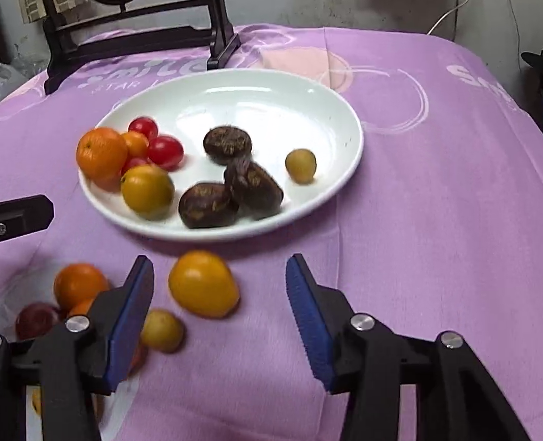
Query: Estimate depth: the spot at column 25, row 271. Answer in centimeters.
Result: Roughly 20.0 cm
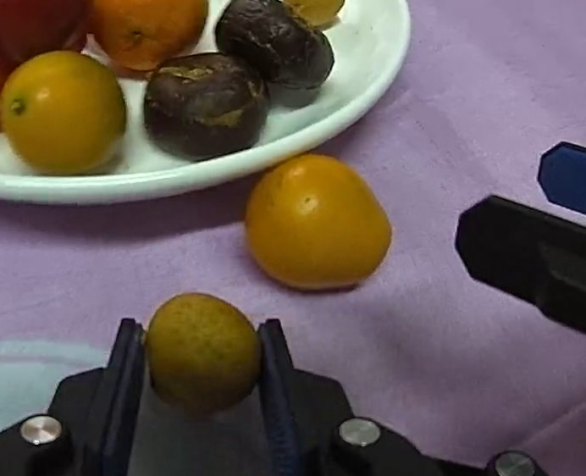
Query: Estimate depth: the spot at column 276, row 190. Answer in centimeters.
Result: Roughly 13.8 cm
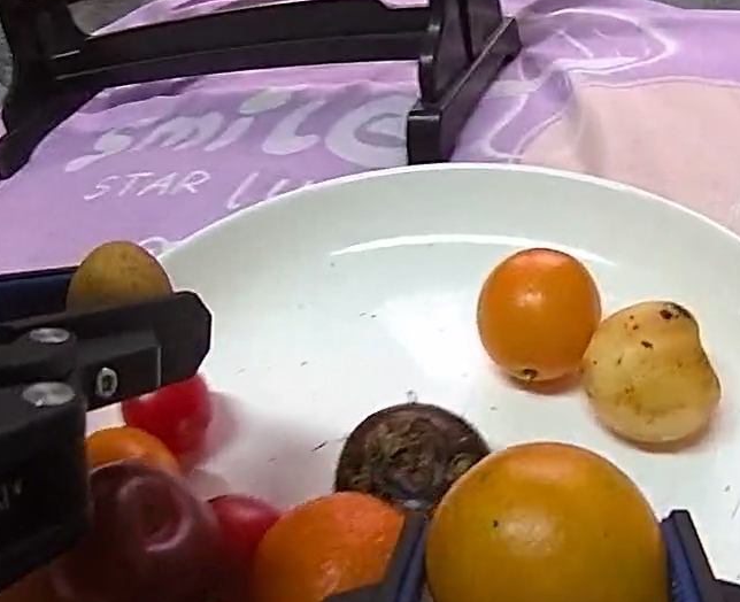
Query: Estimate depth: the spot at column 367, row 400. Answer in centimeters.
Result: Roughly 22.2 cm
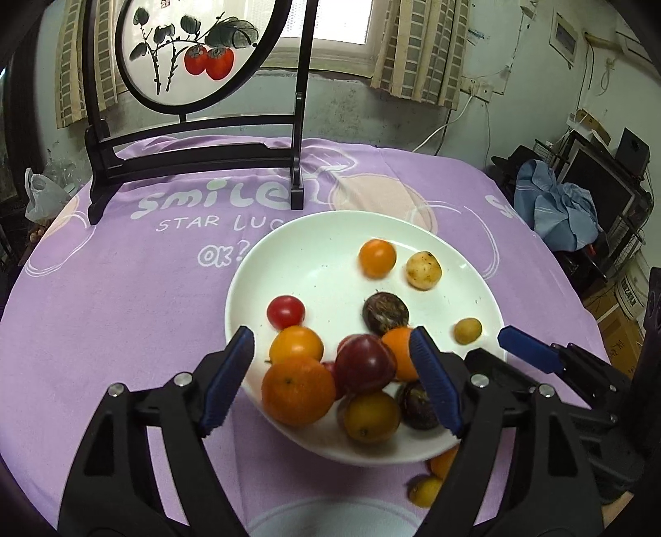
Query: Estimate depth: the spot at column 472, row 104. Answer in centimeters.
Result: Roughly 83.5 cm
